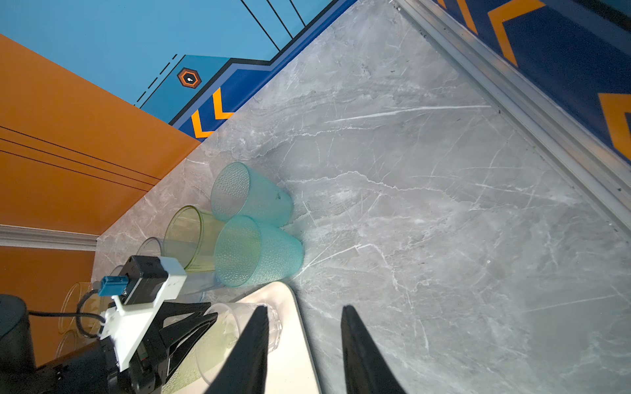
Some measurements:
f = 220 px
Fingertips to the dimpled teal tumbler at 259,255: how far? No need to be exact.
16 centimeters
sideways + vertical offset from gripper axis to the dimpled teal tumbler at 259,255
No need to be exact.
left: 5 centimeters; down: 8 centimeters
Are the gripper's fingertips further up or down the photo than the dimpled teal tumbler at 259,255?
down
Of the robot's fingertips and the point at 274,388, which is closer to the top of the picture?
the robot's fingertips
